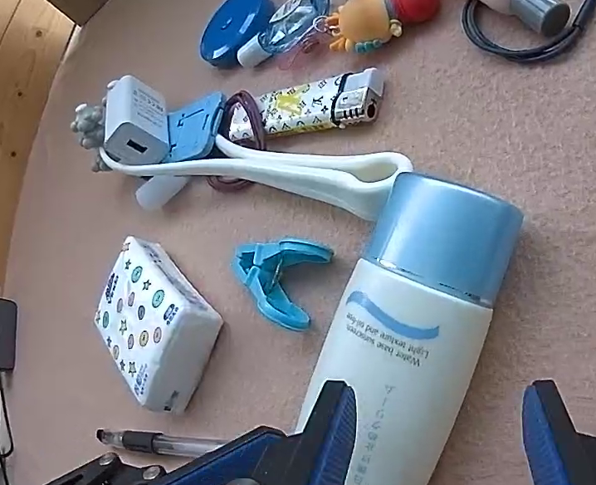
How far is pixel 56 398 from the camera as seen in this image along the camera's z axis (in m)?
0.347

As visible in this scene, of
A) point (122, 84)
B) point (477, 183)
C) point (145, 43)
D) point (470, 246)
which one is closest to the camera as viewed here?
point (470, 246)

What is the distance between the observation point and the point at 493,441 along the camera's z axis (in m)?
0.134

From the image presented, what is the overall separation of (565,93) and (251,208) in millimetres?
141

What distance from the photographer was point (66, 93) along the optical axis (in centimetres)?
50.4

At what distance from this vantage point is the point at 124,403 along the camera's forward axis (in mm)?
273

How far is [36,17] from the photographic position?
0.564 meters

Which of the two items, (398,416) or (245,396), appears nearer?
(398,416)

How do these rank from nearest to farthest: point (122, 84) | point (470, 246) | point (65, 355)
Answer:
point (470, 246) → point (122, 84) → point (65, 355)

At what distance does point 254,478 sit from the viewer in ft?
0.283

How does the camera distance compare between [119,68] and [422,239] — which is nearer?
[422,239]

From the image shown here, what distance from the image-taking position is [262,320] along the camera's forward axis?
8.25 inches

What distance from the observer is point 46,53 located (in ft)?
1.861

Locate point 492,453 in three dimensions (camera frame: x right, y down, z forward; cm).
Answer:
(5.5, 6.2, 13.3)

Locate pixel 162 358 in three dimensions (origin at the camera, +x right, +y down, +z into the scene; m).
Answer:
(-0.060, 0.048, 0.210)

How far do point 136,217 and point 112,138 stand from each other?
62mm

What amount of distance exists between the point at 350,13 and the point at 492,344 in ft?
0.472

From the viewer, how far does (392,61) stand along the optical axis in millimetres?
198

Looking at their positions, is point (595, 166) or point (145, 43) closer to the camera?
point (595, 166)

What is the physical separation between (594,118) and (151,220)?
0.778 ft

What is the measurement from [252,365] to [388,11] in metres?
0.154

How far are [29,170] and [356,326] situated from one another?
51.8 cm

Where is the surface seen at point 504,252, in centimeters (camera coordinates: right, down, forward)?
(5.5, 0.2, 12.9)
